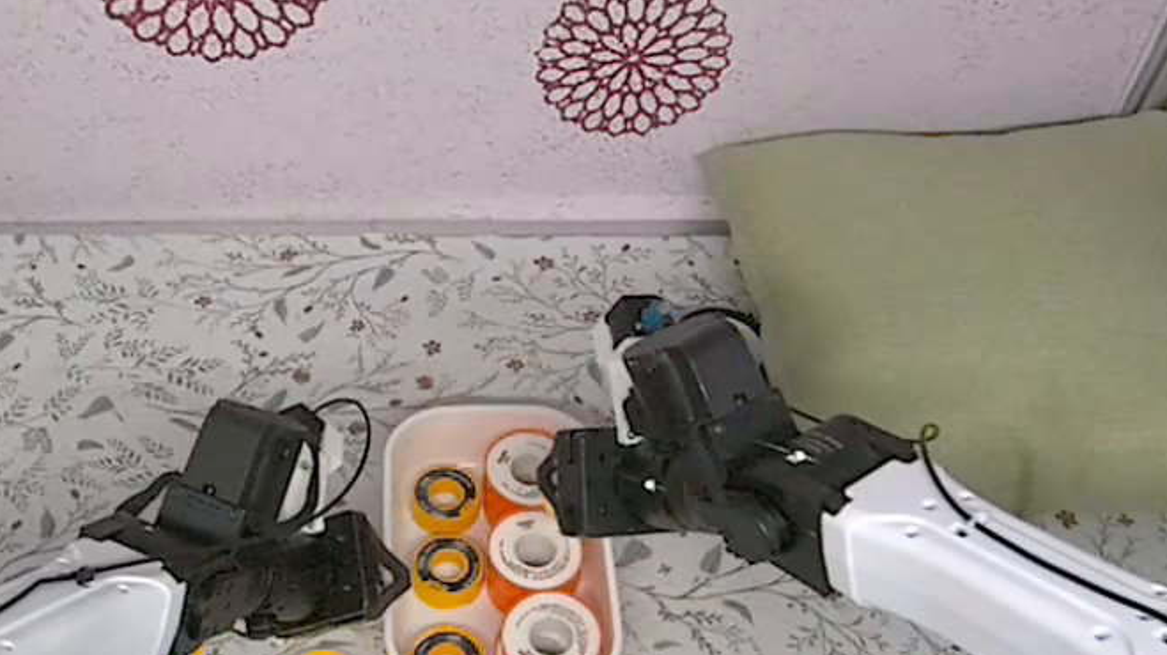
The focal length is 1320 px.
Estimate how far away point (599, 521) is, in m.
0.799
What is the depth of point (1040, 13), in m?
1.129
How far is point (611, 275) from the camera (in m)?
1.207
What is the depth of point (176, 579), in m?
0.659
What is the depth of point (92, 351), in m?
1.157
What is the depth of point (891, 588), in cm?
60.4
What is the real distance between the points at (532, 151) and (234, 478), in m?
0.591
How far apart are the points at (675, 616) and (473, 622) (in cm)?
15.2
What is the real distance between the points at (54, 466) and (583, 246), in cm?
51.7
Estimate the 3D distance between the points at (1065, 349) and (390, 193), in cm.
60.0
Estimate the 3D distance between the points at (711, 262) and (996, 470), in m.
0.342
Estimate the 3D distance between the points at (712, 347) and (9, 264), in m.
0.756
